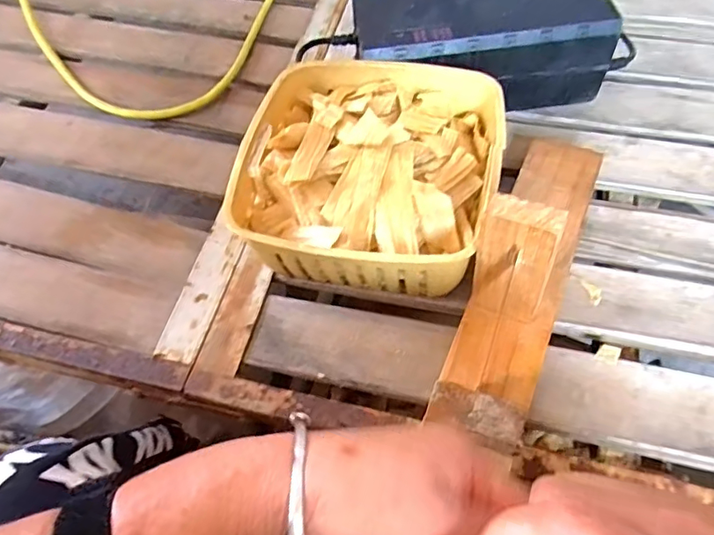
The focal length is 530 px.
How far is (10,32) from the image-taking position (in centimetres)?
61.5

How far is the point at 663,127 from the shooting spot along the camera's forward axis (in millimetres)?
476

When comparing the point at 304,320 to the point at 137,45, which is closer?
the point at 304,320

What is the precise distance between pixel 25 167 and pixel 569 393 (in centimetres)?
94.1

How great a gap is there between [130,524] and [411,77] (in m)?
0.365

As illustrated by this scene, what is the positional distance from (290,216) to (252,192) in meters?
0.037

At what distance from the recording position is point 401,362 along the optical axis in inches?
15.10

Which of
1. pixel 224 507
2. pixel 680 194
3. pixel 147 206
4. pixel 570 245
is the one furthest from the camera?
pixel 147 206

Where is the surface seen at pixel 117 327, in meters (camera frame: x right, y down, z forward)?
(-0.186, 0.047, 0.412)

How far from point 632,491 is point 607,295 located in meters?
0.224

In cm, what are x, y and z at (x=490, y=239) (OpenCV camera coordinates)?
(7.8, -1.6, 31.0)

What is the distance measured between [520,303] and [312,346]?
0.502 ft

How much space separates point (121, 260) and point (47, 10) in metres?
0.371

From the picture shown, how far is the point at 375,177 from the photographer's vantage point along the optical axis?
375 millimetres

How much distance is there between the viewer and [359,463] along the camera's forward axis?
0.677 ft

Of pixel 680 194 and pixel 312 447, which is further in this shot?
pixel 680 194

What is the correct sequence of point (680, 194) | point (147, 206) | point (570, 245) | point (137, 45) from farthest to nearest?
point (147, 206) → point (137, 45) → point (680, 194) → point (570, 245)

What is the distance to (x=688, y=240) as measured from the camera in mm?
414

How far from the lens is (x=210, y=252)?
1.452 feet

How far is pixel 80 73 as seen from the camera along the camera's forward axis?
22.06 inches

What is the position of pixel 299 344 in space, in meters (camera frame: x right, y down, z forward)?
(-0.043, 0.058, 0.398)

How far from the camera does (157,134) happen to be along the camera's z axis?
50.9cm
